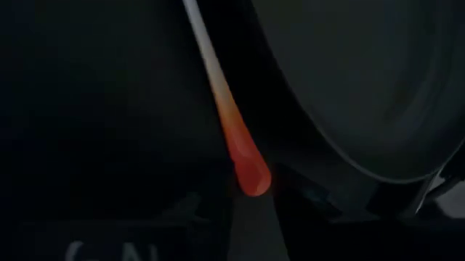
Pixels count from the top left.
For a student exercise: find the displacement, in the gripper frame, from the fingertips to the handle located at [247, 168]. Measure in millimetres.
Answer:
Left 4 millimetres, then up 3 millimetres, then back 1 millimetre.
